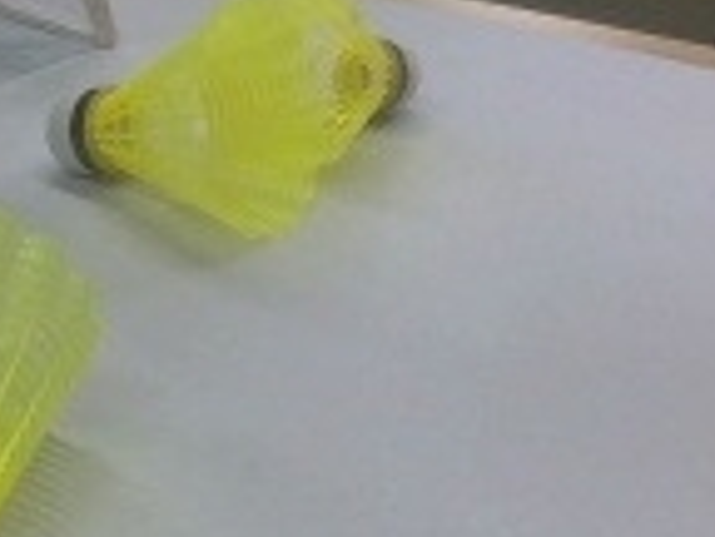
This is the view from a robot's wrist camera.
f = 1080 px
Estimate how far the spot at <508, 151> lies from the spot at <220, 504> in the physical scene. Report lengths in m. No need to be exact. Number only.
0.20
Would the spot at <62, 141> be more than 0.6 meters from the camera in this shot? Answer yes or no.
no
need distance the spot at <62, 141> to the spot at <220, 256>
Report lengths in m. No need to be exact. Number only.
0.07
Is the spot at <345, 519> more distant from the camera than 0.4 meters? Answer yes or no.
no
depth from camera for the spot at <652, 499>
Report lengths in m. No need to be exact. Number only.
0.22
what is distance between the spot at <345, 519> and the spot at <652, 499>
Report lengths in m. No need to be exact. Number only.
0.06
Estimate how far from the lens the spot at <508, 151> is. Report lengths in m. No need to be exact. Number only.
0.37
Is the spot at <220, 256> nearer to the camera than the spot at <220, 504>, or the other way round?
spot at <220, 504>
